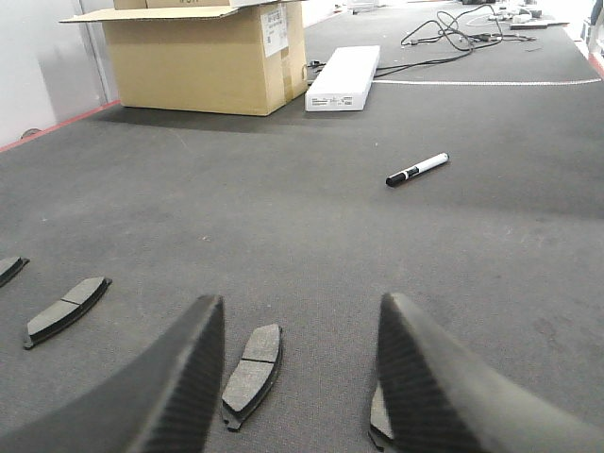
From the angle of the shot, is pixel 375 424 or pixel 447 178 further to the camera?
pixel 447 178

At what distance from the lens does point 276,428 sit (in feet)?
1.24

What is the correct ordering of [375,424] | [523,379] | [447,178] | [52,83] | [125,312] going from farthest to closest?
[52,83], [447,178], [125,312], [523,379], [375,424]

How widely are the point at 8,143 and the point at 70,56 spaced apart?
0.31 meters

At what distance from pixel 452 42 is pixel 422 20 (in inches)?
28.02

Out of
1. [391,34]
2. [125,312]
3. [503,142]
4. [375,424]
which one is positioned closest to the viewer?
[375,424]

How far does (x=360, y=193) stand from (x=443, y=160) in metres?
0.18

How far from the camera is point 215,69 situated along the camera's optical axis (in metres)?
1.12

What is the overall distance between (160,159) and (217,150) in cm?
11.3

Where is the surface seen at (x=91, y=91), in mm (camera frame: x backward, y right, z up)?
(-1334, -607, 342)

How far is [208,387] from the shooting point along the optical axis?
10.8 cm

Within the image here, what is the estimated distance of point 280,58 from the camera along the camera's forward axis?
114.4 cm

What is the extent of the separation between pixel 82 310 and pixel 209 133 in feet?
1.98

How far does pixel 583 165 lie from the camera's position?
2.513 ft

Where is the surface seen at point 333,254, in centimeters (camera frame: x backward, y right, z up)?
(-59.1, 3.7, -5.5)

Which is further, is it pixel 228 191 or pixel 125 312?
pixel 228 191

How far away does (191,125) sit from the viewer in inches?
43.98

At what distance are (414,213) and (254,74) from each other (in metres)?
0.59

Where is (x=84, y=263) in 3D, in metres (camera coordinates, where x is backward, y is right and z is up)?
(-0.612, -0.288, -0.069)

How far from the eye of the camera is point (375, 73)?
1.37 metres

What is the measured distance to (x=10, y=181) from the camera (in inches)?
34.81

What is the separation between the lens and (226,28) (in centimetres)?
105.5
